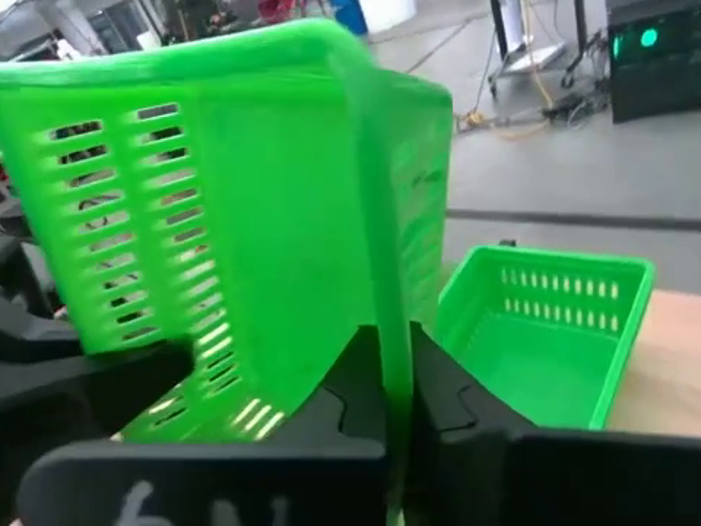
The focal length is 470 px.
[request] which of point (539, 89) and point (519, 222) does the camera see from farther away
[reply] Point (539, 89)
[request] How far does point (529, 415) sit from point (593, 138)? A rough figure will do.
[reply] 8 feet
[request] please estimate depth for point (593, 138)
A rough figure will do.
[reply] 8 feet
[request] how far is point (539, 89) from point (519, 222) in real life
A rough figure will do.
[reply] 4 feet
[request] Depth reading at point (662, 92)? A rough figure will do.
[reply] 7 feet
